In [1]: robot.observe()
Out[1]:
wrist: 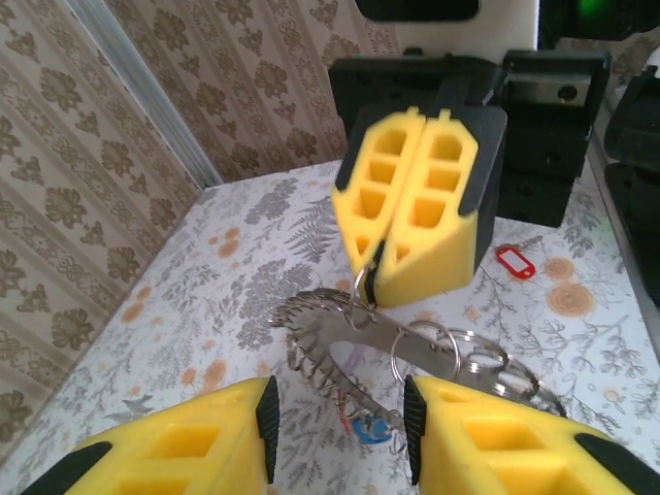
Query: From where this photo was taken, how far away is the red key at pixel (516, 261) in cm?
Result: 43.2 cm
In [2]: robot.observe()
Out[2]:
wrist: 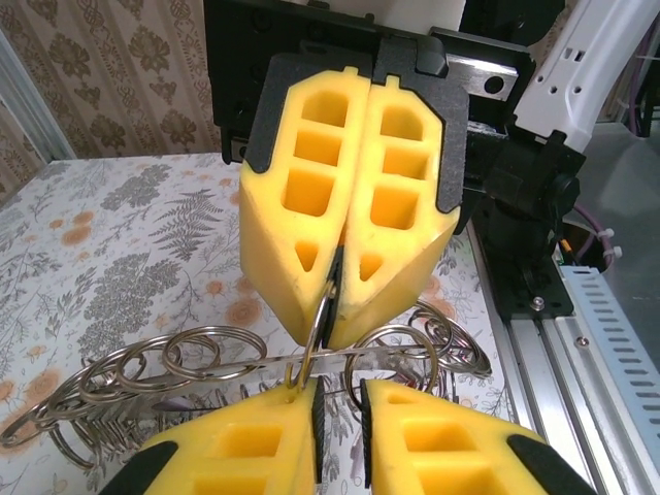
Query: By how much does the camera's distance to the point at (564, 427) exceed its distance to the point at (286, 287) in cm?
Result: 23.6 cm
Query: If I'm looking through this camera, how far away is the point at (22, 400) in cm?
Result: 37.8 cm
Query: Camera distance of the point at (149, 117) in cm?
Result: 72.6 cm
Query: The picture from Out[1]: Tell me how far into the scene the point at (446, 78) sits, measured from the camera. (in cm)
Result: 14.2 cm
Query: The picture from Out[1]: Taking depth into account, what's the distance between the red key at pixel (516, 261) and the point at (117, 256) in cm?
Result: 65.1 cm
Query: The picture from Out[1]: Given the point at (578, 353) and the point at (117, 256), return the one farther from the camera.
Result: the point at (117, 256)
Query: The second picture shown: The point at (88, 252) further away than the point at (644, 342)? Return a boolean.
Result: true
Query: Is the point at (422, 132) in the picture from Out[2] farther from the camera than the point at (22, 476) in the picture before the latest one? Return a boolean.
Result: false
